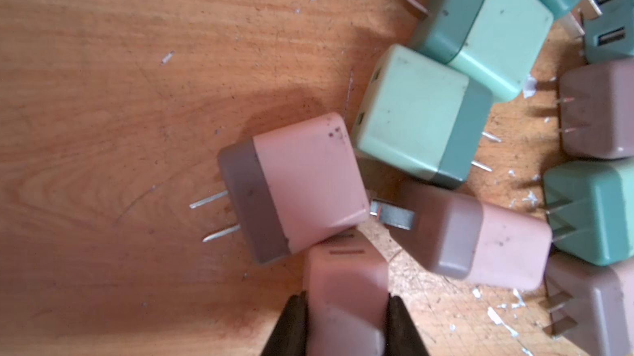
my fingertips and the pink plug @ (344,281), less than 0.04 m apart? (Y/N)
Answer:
Y
